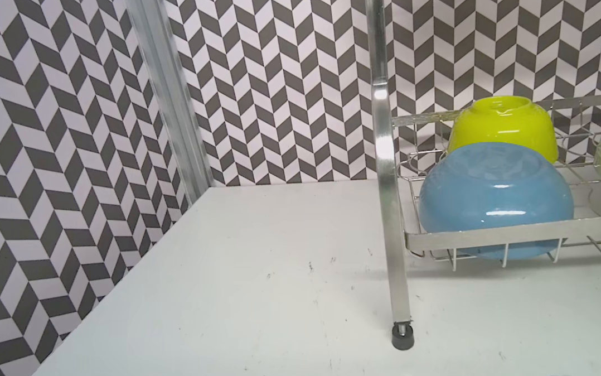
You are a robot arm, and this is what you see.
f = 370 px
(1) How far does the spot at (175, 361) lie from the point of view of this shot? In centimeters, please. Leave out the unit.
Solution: 30
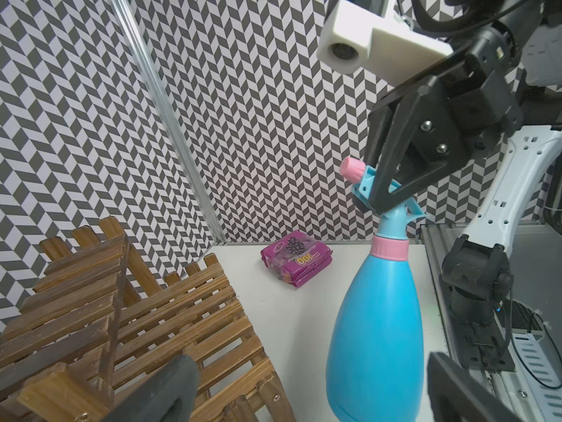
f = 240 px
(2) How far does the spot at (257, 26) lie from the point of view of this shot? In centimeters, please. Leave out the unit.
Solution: 60
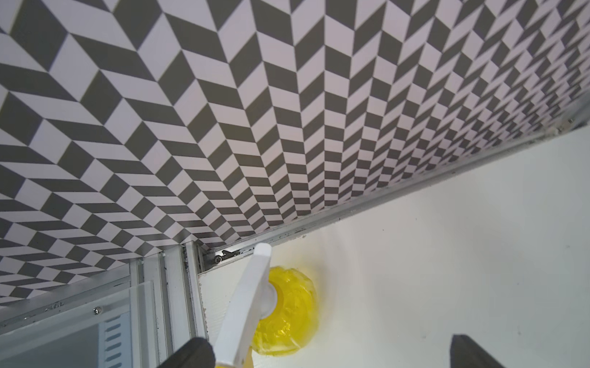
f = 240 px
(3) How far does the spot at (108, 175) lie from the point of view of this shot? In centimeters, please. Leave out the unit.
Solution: 22
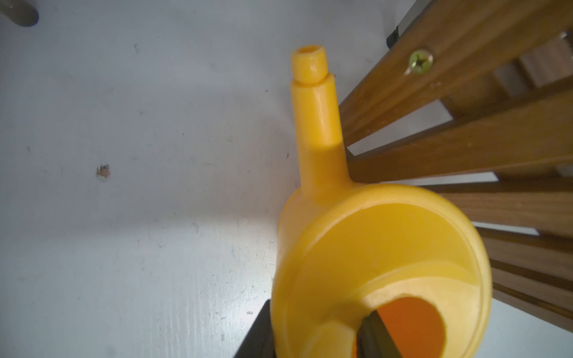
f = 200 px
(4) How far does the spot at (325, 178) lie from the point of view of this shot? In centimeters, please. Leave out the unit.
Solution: 11
